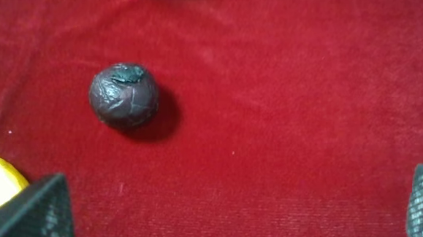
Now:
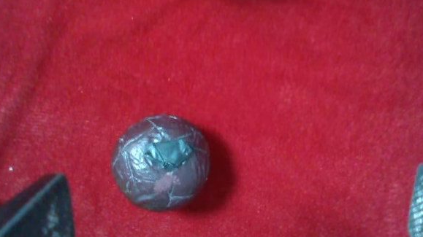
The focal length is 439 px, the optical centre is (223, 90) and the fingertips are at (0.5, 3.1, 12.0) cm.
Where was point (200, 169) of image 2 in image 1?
[151, 87]
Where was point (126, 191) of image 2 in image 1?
[99, 106]
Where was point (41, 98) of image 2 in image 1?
[33, 80]
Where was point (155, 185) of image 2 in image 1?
[121, 95]
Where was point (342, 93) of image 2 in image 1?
[246, 47]
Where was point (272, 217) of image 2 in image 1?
[210, 137]
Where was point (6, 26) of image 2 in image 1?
[6, 37]
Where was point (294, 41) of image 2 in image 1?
[209, 21]
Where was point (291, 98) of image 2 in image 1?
[212, 55]
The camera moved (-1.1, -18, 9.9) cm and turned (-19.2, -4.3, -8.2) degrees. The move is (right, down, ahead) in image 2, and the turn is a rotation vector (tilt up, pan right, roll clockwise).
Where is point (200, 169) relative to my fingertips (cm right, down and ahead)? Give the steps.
Match in image 1: (151, 87)
Lens distortion: small
Corrected for the turn = (151, 87) rotated by (19.2, 4.3, 8.2) degrees = (193, -74)
Shift in y = -74 − 169 = -243 px
Pixels from centre = -74 − 90 = -164 px
Depth = (focal length × move down − pixels from centre × move ahead) / shift = (439 × (-18) − (-164) × 9.9) / (-243) = (-7902 − (-1623.6)) / (-243) = -6278.4 / (-243) = 25.8 cm
Right of the camera = (x − centre x) × depth / focal length = (200 − 223) × 25.8 / 439 = -1.4 cm
Down from the camera = (y − centre y) × depth / focal length = (169 − 90) × 25.8 / 439 = 4.6 cm
From the fingertips = (right, down, depth) − fingertips = (-1.4, 4.6, 25.8) − (0.5, 3.1, 12.0) = (-1.9, 1.5, 13.8) cm
Would closing now pinch that exact spot? no
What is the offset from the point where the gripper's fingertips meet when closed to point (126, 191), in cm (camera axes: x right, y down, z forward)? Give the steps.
Match in image 1: (99, 106)
Lens distortion: small
Corrected for the turn = (99, 106) rotated by (19.2, 4.3, 8.2) degrees = (138, -60)
Shift in y = -60 − 191 = -251 px
Pixels from centre = -60 − 90 = -150 px
Depth = (focal length × move down − pixels from centre × move ahead) / shift = (439 × (-18) − (-150) × 9.9) / (-251) = (-7902 − (-1485)) / (-251) = -6417 / (-251) = 25.6 cm
Right of the camera = (x − centre x) × depth / focal length = (126 − 223) × 25.6 / 439 = -5.7 cm
Down from the camera = (y − centre y) × depth / focal length = (191 − 90) × 25.6 / 439 = 5.9 cm
From the fingertips = (right, down, depth) − fingertips = (-5.7, 5.9, 25.6) − (0.5, 3.1, 12.0) = (-6.2, 2.8, 13.6) cm
Would closing now pinch that exact spot? no
